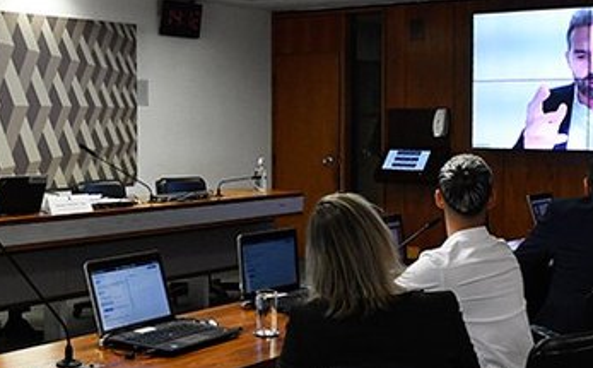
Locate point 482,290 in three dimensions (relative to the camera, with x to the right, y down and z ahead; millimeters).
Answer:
(539, 310, 3029)

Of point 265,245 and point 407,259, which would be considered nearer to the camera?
point 265,245

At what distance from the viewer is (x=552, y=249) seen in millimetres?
4158

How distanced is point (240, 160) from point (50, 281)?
187 inches

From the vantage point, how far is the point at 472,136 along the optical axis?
9.63 m

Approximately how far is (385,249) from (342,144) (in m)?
8.04

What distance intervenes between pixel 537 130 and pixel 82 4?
13.4ft

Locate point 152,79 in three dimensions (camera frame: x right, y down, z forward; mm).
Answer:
(-1329, -963, 9359)

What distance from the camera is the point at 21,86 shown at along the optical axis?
26.2 feet

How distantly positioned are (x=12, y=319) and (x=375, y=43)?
18.0 ft

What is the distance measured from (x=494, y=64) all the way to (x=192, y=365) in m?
7.01

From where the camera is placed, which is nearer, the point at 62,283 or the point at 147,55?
the point at 62,283

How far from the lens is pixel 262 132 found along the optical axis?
1084cm

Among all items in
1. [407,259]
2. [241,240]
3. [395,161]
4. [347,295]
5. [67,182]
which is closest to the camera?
[347,295]

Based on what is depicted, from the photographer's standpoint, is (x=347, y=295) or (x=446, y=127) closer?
(x=347, y=295)

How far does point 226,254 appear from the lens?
7.17m

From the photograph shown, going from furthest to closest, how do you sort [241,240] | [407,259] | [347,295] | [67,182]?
[67,182]
[407,259]
[241,240]
[347,295]

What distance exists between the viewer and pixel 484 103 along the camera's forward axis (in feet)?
31.0

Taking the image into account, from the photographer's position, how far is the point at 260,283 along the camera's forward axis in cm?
403

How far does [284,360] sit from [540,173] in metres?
7.37

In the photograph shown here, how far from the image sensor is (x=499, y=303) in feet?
9.98

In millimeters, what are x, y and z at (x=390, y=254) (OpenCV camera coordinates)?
(229, 173, 2535)

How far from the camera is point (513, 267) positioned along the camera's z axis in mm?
3076
